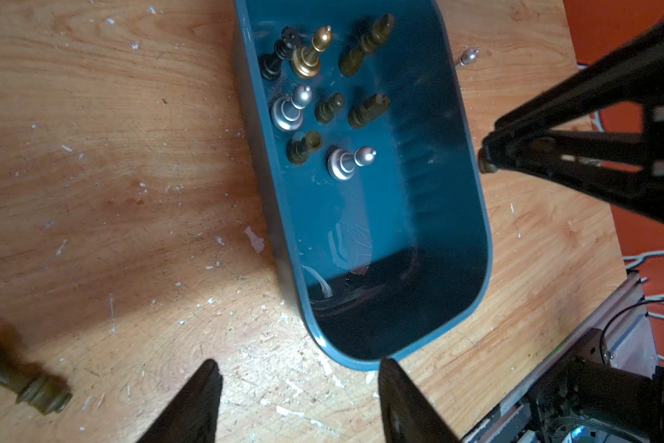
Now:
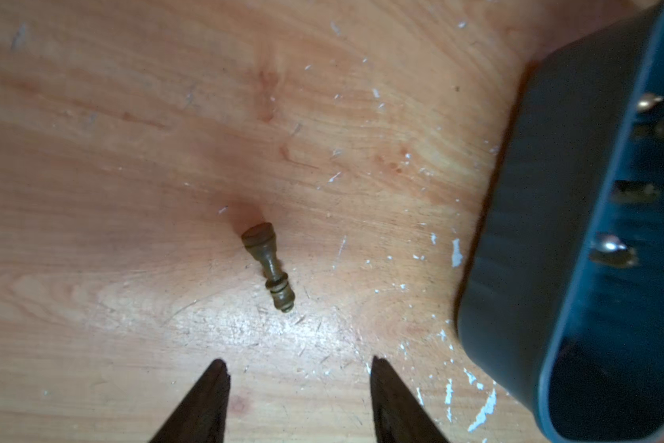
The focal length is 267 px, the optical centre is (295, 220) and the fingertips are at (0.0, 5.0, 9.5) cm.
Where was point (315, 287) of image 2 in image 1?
[100, 361]
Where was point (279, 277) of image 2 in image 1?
[25, 385]
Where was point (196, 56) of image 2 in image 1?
out of view
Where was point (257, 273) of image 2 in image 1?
[9, 391]
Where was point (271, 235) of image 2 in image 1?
out of view
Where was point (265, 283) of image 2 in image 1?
[18, 398]
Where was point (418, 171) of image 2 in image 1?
[164, 191]
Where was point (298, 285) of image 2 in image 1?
[76, 372]
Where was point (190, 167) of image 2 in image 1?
out of view
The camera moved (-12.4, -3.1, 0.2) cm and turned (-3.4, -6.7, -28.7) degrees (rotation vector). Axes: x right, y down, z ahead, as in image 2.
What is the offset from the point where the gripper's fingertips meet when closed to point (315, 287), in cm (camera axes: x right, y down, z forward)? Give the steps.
Same point in image 1: (100, 361)
Lens distortion: small
Without the rotation = (100, 361) rotated by (3.4, 6.7, 28.7) degrees = (112, 240)
Disparity in x = 112 - 315 = -203 px
Pixels from centre = 112 - 295 = -183 px
Depth = (focal length · move right - pixels from centre · move ahead) / disparity = (267 · (-12.4) - (-183) · 0.2) / (-203) = (-3310.8 - (-36.6)) / (-203) = -3274.2 / (-203) = 16.1 cm
Right of the camera ≈ 1.2 cm
Down from the camera ≈ 3.8 cm
From the fingertips = (right, down, depth) - fingertips = (1.2, 3.8, 16.1) - (0.0, 5.0, 9.5) = (1.2, -1.2, 6.6) cm
Would the fingertips close on that exact spot? no
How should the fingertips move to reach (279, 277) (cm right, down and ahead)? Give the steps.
Same point in image 1: (25, 385)
Lens distortion: small
Without the rotation = (25, 385) rotated by (3.4, 6.7, 28.7) degrees = (50, 226)
Disparity in x = 50 - 279 = -229 px
Pixels from centre = 50 - 295 = -245 px
Depth = (focal length · move right - pixels from centre · move ahead) / disparity = (267 · (-12.4) - (-245) · 0.2) / (-229) = (-3310.8 - (-49)) / (-229) = -3261.8 / (-229) = 14.2 cm
Right of the camera = (x - centre x) · depth / focal length = (279 - 295) · 14.2 / 267 = -0.9 cm
Down from the camera = (y - centre y) · depth / focal length = (277 - 220) · 14.2 / 267 = 3.0 cm
From the fingertips = (right, down, depth) - fingertips = (-0.9, 3.0, 14.2) - (0.0, 5.0, 9.5) = (-0.9, -2.0, 4.7) cm
Would the fingertips close on that exact spot? no
